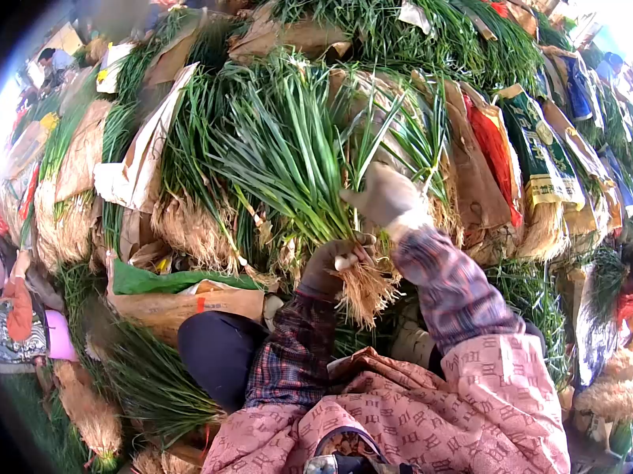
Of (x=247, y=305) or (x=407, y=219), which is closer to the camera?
(x=407, y=219)

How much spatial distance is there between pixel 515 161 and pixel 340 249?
0.51 metres

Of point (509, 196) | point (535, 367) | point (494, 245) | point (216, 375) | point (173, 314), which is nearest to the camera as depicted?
point (535, 367)

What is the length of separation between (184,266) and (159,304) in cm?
13.4

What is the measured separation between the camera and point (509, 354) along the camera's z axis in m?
0.19

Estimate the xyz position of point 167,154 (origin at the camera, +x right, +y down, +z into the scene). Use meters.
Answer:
(-0.446, -0.239, 0.589)

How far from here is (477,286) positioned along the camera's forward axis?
0.26 meters

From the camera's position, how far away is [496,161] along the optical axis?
0.47 m

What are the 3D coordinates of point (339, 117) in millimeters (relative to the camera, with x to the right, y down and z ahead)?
(48, -277, 512)

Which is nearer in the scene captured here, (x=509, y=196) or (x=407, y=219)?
(x=407, y=219)

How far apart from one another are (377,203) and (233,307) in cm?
51.8

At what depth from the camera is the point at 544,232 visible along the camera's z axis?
0.47 metres

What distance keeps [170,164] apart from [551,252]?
1.16 m

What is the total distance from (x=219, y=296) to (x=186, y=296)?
9.6cm

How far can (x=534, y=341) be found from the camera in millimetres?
193

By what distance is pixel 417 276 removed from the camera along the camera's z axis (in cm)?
31.7

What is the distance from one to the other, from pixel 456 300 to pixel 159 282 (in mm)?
649

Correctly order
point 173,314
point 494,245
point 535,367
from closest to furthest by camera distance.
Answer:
point 535,367 < point 494,245 < point 173,314

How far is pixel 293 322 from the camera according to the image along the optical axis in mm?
368

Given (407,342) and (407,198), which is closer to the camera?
(407,198)

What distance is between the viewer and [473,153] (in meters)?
0.53

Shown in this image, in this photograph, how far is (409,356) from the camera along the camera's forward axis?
573 mm

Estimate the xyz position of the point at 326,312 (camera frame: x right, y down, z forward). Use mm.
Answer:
(14, 117, 363)
